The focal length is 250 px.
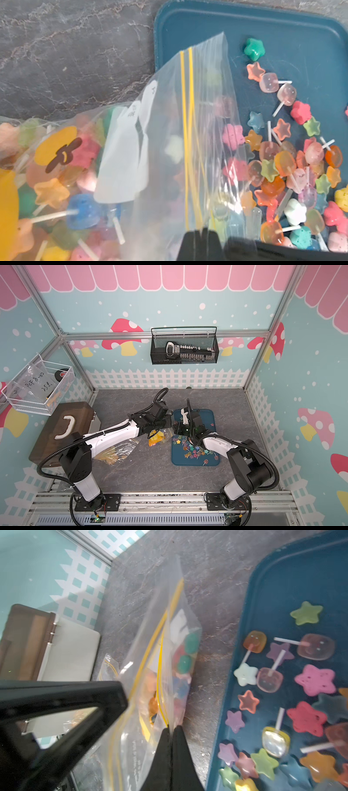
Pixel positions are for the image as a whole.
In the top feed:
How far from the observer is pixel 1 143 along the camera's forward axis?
0.188 meters

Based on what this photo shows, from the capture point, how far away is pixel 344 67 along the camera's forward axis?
0.311 m

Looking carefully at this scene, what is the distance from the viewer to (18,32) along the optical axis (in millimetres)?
216

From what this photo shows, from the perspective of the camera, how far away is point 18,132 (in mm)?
190

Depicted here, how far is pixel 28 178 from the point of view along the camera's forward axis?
0.163 metres

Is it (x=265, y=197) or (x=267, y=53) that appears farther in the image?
(x=267, y=53)

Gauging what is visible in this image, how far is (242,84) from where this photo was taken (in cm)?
26.5

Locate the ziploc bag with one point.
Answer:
(167,128)

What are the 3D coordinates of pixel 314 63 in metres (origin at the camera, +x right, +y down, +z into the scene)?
(0.181, -0.080, 0.297)

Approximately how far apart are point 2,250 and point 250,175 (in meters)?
0.198

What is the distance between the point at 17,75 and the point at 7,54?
1.8cm

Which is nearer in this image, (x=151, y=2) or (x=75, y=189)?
(x=75, y=189)

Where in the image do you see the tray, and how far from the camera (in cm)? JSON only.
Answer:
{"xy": [320, 43], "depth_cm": 30.3}

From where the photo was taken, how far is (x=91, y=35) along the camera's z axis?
23.1cm

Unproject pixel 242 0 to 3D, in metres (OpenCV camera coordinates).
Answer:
(0.084, -0.147, 0.281)

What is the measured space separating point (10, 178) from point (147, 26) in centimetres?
16.6

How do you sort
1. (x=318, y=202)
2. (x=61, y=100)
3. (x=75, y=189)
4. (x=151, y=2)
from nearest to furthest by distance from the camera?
1. (x=75, y=189)
2. (x=61, y=100)
3. (x=151, y=2)
4. (x=318, y=202)

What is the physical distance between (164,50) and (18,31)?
124 millimetres

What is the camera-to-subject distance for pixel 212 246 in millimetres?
86
